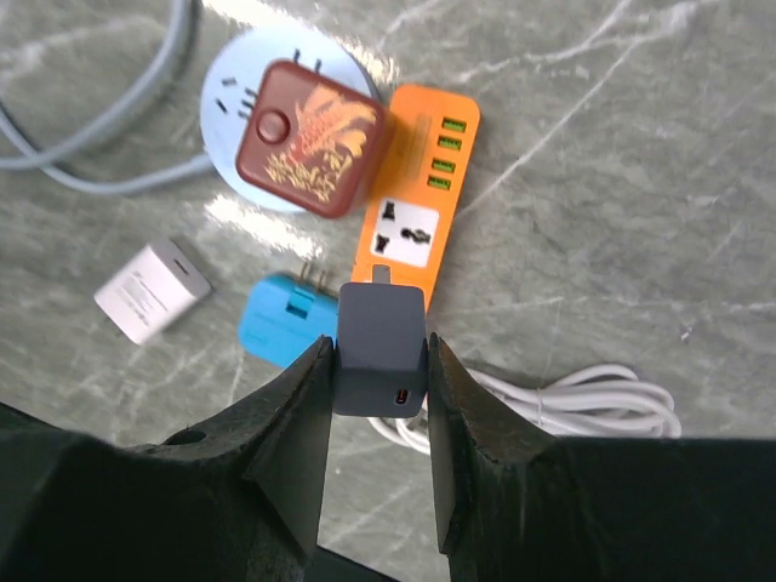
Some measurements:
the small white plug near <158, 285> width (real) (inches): 1.8
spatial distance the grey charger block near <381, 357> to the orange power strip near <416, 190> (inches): 5.8
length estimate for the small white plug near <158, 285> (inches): 2.5
